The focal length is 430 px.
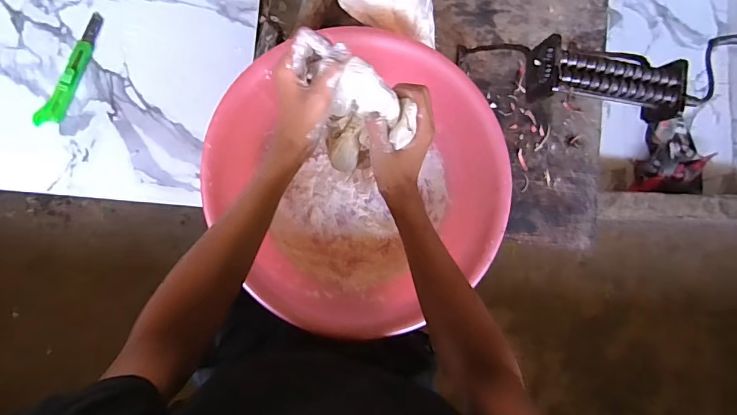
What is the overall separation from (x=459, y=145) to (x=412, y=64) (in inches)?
5.49

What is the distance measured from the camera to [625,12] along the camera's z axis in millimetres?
1819

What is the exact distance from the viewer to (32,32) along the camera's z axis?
0.645 meters

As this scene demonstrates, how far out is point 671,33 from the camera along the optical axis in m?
1.811

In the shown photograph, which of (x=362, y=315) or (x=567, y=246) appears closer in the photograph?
(x=362, y=315)

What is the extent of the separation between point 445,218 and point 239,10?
46.7 centimetres

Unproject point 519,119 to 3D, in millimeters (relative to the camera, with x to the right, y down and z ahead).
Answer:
(263, -154, 750)

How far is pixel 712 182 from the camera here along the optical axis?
1.858 metres

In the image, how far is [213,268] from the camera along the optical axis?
0.413m

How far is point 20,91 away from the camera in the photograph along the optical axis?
2.083ft

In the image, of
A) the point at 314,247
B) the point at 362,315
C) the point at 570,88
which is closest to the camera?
the point at 570,88

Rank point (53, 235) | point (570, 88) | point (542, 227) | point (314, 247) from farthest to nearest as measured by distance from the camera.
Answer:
point (53, 235)
point (542, 227)
point (314, 247)
point (570, 88)

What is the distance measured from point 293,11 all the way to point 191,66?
0.189 m

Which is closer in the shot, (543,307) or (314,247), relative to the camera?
(314,247)

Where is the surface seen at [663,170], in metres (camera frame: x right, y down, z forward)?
(1.157, -0.147, 1.682)

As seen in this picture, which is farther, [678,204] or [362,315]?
[678,204]

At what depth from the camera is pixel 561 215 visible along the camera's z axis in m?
0.747

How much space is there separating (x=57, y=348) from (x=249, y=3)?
1.294 metres

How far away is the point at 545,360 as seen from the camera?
162.0 centimetres

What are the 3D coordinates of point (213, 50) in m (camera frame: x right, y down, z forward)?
(-0.245, -0.247, 0.676)

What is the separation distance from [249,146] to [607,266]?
1629mm

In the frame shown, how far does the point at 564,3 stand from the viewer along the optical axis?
774mm

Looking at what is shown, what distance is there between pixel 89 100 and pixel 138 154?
0.111 m
